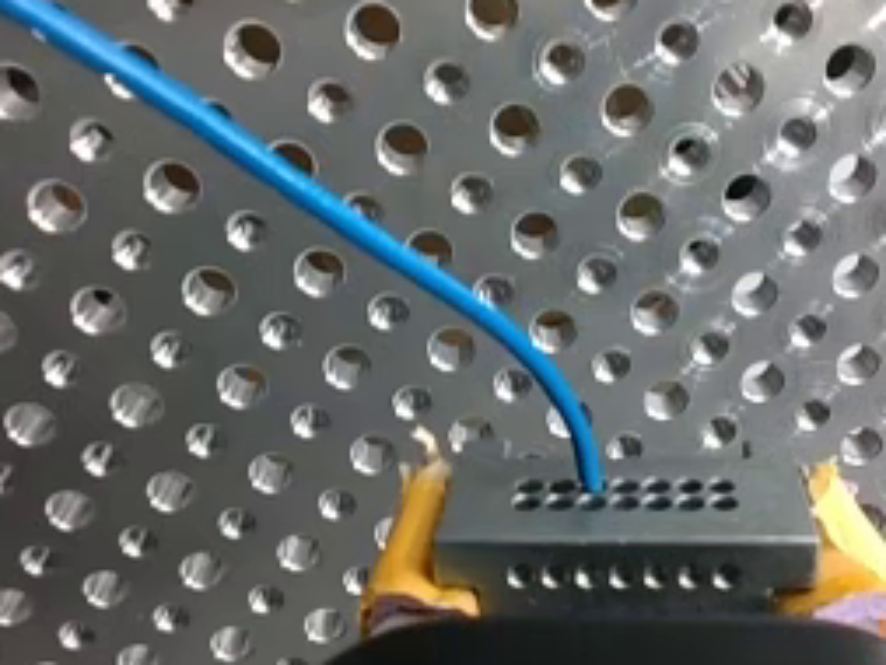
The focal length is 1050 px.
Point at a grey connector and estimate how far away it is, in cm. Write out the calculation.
Position in the image: (628, 568)
Endpoints: (435, 539), (817, 534)
Apparent size = √((817 - 435)² + (539 - 534)²) = 382 px
Physical size ≈ 4.2 cm
Distance = focal length × physical size / apparent size = 1050 × 4.2 / 382 = 11.5 cm
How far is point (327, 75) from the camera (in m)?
0.18
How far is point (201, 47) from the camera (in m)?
0.17
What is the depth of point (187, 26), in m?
0.17
